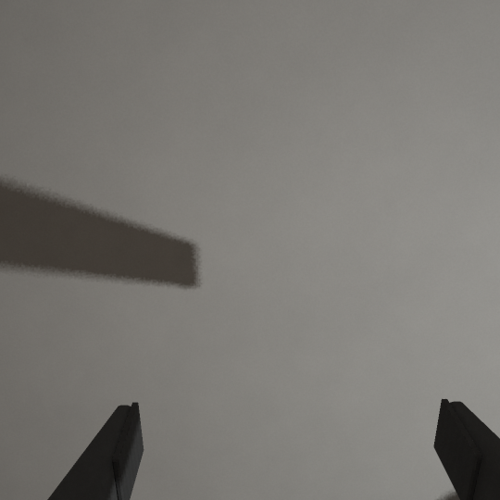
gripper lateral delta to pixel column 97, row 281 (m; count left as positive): 0.073
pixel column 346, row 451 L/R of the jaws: right
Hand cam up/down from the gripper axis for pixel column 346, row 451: down
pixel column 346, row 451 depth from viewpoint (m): 0.220
